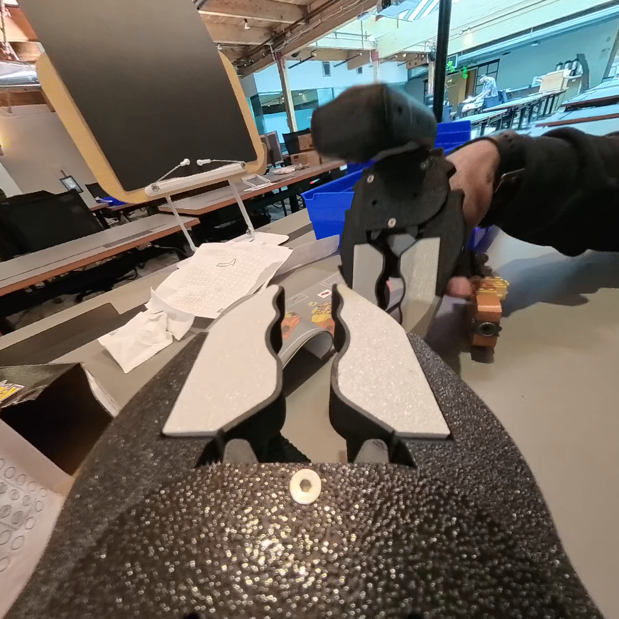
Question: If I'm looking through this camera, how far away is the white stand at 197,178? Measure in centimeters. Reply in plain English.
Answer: Looks like 52.2 cm.

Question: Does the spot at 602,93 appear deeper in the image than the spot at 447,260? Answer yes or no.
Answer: yes

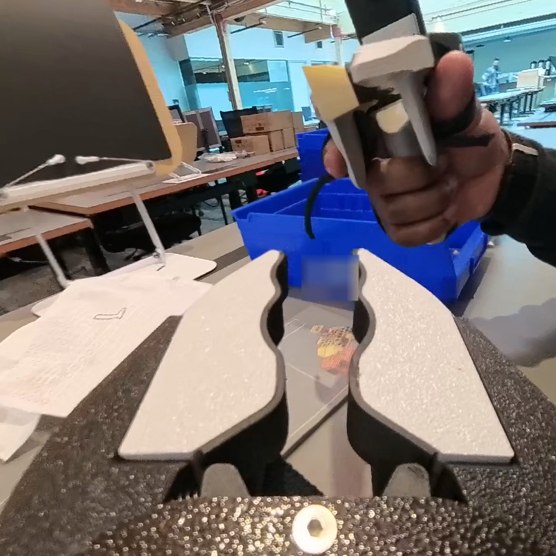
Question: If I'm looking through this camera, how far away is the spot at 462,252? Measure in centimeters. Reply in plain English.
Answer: Looks like 38.0 cm.

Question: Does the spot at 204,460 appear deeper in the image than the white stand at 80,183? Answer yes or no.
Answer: no

